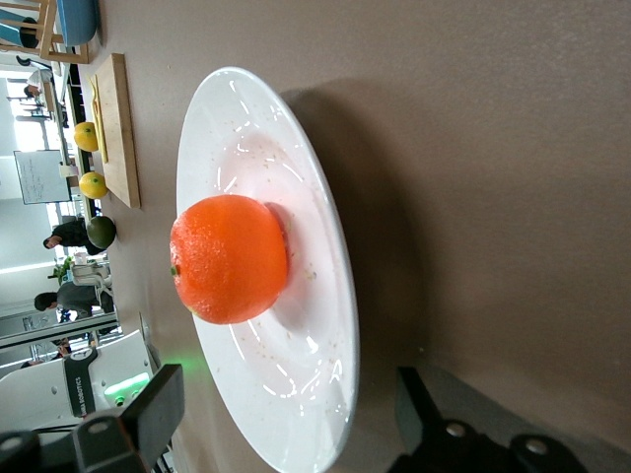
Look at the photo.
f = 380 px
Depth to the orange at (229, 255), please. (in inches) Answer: 7.6 in.
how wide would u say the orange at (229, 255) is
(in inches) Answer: 2.5 in.
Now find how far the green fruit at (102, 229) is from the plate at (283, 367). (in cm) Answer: 91.5 cm.
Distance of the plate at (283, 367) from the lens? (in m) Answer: 0.240 m.
